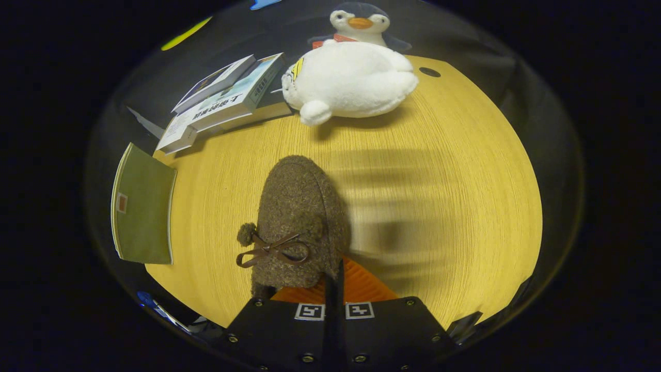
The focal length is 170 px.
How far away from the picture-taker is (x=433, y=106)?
221 millimetres

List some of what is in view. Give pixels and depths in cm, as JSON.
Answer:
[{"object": "brown shoe", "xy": [299, 222], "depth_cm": 11.9}, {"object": "table", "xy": [439, 207], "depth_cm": 17.8}, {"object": "plush penguin", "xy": [351, 77], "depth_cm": 14.5}]

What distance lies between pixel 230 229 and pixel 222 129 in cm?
25.3

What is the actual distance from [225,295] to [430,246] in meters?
0.323

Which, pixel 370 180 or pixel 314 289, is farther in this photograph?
pixel 370 180

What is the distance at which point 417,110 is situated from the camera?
223 mm

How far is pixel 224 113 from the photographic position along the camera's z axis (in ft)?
0.684

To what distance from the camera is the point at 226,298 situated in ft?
0.606

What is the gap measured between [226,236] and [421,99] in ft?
1.365

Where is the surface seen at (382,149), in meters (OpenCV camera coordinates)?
(0.061, -0.066, 0.213)

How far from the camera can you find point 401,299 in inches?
2.62

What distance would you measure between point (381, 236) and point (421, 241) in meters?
0.049

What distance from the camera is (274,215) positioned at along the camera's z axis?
4.98 inches

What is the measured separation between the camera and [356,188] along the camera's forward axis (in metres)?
0.203

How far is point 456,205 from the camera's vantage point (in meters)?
0.174

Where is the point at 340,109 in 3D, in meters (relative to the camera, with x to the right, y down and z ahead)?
(0.005, -0.115, 0.181)

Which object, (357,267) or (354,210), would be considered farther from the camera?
(354,210)

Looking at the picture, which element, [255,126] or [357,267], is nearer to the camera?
[357,267]
